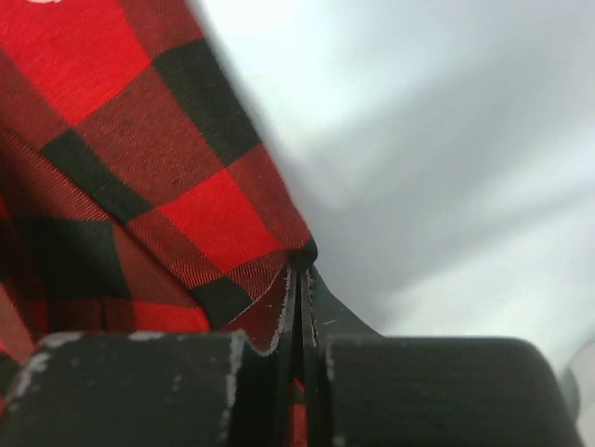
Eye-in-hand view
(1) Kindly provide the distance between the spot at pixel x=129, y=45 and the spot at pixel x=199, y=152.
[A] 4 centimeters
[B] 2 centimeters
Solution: [A] 4 centimeters
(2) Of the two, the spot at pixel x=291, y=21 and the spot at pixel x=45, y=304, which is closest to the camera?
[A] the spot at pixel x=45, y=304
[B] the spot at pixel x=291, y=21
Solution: [B] the spot at pixel x=291, y=21
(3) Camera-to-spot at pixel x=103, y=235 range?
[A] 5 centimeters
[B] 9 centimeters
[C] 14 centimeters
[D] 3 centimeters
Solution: [C] 14 centimeters
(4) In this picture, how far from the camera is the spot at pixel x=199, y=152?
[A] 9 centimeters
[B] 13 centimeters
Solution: [B] 13 centimeters
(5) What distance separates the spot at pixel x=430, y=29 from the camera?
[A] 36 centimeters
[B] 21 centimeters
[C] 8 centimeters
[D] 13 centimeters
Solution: [D] 13 centimeters
